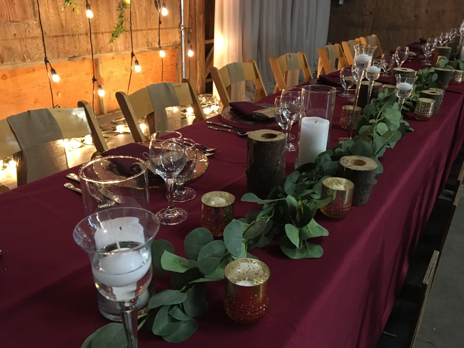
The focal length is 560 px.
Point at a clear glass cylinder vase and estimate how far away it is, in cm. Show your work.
Position in the image: (314, 122)
Edges: (306, 162), (321, 85)
Span in pixels = sqrt((321 - 306)**2 + (162 - 85)**2) = 78 px
Real span ~ 18.6 cm
Depth = focal length * real span / span in pixels = 560 * 18.6 / 78 = 133.5 cm
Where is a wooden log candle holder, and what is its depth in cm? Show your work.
Position in the image: (265, 161)
Edges: (261, 198), (268, 129)
Span in pixels = sqrt((268 - 261)**2 + (198 - 129)**2) = 69 px
Real span ~ 14.5 cm
Depth = focal length * real span / span in pixels = 560 * 14.5 / 69 = 117.7 cm
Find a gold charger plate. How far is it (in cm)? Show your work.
Position in the image: (195, 175)
Edges: (149, 188), (209, 161)
Span in pixels = sqrt((209 - 149)**2 + (188 - 161)**2) = 66 px
Real span ~ 16.1 cm
Depth = focal length * real span / span in pixels = 560 * 16.1 / 66 = 136.6 cm
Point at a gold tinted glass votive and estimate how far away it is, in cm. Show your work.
Position in the image: (246, 289)
Edges: (244, 322), (247, 257)
Span in pixels = sqrt((247 - 244)**2 + (322 - 257)**2) = 65 px
Real span ~ 10.4 cm
Depth = focal length * real span / span in pixels = 560 * 10.4 / 65 = 89.6 cm
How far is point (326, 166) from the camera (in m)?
1.214
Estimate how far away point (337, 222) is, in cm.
115.3
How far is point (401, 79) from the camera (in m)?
1.678
